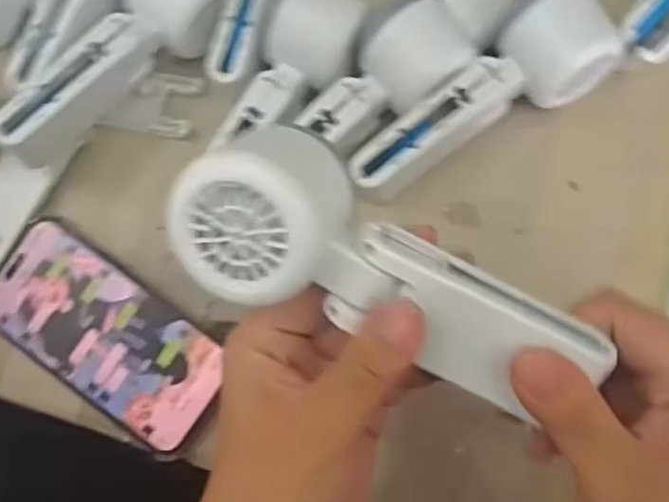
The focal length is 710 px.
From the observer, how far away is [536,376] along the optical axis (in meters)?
0.246

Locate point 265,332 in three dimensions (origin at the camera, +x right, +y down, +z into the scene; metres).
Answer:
(-0.027, 0.033, 0.282)

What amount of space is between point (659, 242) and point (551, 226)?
6.2cm

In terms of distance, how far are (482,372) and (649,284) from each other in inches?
8.12

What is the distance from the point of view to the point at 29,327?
439mm

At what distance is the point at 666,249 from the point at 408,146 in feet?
0.540

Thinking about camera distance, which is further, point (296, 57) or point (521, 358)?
point (296, 57)

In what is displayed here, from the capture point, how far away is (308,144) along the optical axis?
26.3cm

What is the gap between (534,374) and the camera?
246mm

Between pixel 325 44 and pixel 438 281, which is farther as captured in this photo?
pixel 325 44

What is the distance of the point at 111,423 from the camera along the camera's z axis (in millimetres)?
432

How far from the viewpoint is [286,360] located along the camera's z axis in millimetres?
283

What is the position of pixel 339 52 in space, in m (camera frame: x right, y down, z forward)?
(0.003, -0.114, 0.416)

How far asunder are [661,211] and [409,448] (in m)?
0.205

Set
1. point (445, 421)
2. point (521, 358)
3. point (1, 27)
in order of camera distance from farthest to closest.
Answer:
point (1, 27), point (445, 421), point (521, 358)

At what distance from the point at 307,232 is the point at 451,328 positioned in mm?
63

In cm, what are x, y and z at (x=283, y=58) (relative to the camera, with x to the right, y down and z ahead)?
(-3.0, -11.3, 42.5)

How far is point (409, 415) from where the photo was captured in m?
0.414

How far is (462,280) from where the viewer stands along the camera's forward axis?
255mm

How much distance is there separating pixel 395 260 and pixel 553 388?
0.233 ft

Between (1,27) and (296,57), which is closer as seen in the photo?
(296,57)

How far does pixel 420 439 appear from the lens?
16.27 inches

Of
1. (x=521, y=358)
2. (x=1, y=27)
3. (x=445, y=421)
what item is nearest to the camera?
(x=521, y=358)
